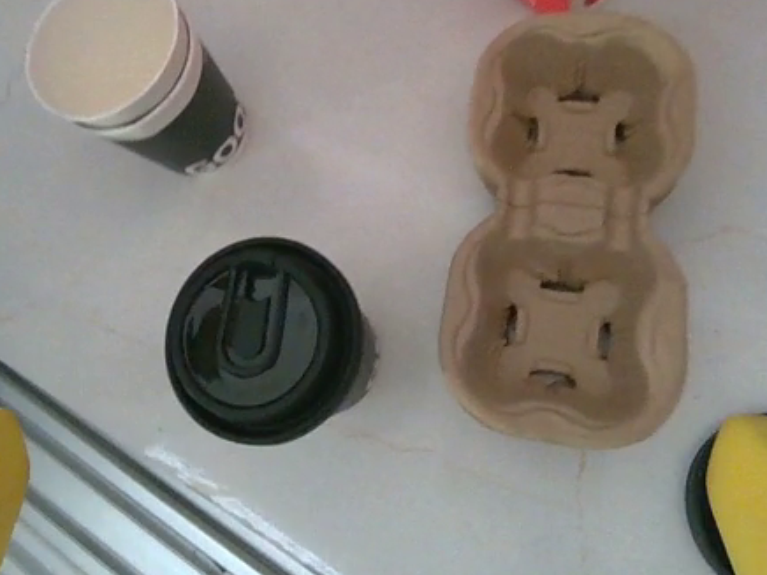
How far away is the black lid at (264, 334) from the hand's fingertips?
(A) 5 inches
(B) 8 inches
B
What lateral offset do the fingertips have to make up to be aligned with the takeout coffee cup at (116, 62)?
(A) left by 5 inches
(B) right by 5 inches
A
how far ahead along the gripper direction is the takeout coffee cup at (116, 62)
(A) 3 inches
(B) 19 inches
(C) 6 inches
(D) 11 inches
D
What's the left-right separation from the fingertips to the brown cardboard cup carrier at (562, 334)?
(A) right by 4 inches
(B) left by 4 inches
A
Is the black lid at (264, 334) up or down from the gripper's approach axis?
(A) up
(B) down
B
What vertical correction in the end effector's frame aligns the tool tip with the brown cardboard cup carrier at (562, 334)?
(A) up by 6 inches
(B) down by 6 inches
B
